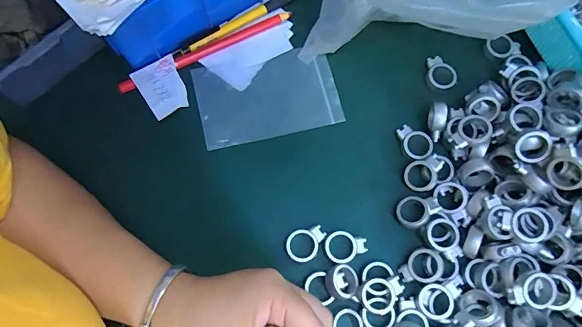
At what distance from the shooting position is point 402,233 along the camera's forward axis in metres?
0.32

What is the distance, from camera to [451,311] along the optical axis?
293 millimetres

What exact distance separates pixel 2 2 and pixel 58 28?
46mm

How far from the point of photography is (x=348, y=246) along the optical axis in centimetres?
31.7

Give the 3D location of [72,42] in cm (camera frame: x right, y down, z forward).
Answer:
(-18.4, -10.2, 33.2)

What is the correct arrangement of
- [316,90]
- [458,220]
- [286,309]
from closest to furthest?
[286,309] < [458,220] < [316,90]

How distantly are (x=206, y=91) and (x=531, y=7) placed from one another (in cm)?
24.9

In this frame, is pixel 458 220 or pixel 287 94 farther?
pixel 287 94

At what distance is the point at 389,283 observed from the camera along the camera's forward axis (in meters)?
0.30

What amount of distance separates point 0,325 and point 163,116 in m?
0.20

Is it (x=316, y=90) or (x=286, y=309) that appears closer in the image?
(x=286, y=309)

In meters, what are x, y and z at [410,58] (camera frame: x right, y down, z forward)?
(0.111, -0.097, 0.366)

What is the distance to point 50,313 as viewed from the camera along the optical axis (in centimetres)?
20.5

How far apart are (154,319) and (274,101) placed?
0.20m

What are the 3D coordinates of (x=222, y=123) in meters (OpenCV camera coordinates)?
(-0.060, -0.035, 0.346)

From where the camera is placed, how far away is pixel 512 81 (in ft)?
1.12

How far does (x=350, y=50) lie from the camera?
0.37 meters

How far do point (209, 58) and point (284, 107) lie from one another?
0.08 meters

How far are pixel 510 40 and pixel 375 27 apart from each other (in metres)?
0.12

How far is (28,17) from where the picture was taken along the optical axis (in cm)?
30.8

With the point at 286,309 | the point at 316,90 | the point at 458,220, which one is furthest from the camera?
the point at 316,90

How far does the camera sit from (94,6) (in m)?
0.27
